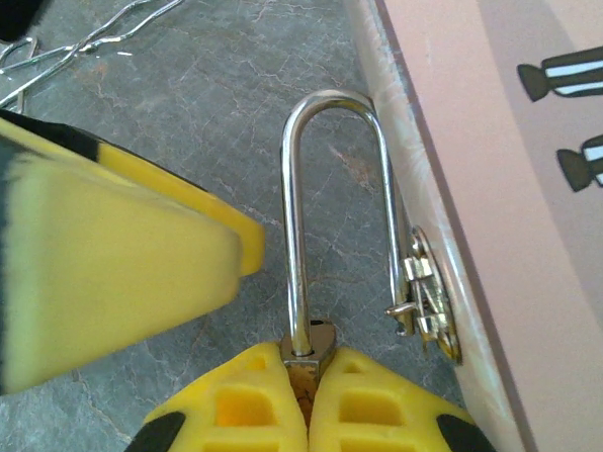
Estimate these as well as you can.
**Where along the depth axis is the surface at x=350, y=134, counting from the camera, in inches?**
8.2 in.

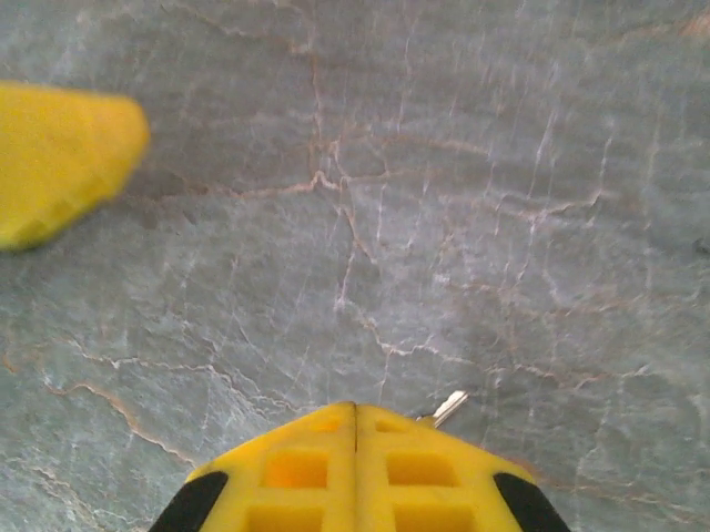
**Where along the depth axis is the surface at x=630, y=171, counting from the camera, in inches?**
5.8 in.

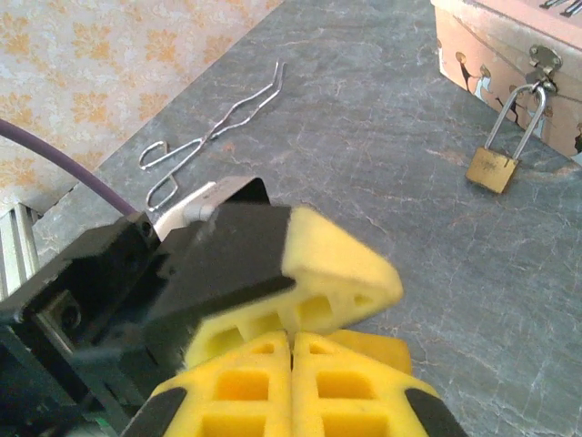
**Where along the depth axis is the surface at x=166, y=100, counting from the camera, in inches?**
23.0 in.

